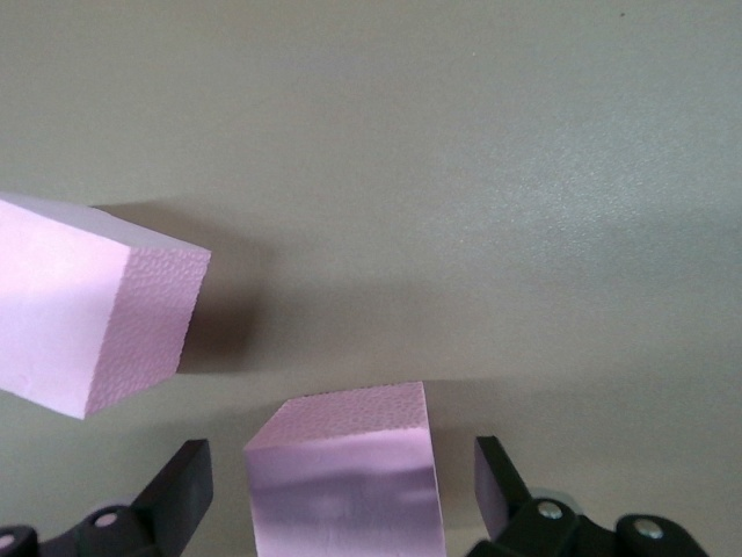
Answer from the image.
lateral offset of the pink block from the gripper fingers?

Right 0.002 m.

